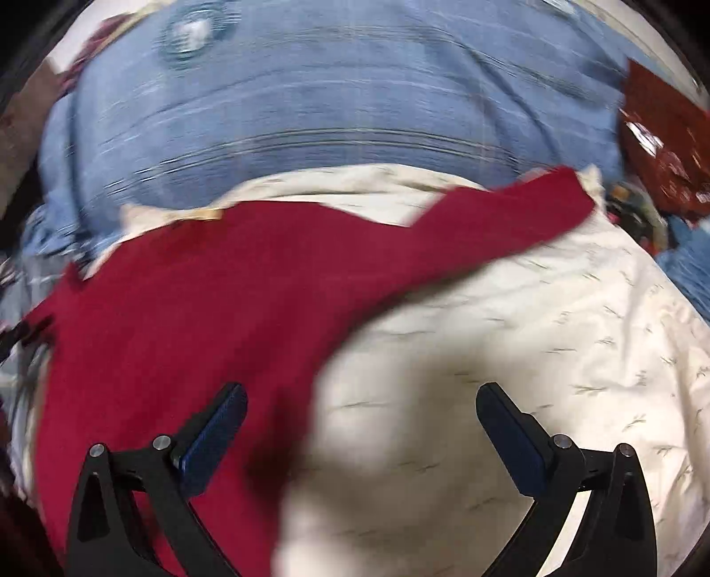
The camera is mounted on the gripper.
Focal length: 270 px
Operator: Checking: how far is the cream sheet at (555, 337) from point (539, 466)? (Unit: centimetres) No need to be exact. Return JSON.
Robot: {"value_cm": 13}
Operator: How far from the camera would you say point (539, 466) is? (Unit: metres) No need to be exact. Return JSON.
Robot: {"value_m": 0.06}
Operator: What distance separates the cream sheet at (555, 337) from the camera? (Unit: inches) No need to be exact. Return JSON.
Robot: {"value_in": 6}
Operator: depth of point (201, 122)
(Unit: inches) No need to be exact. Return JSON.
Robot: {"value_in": 11}
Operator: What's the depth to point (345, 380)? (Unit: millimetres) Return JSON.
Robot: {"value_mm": 156}
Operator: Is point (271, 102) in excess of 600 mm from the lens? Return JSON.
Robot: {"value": false}
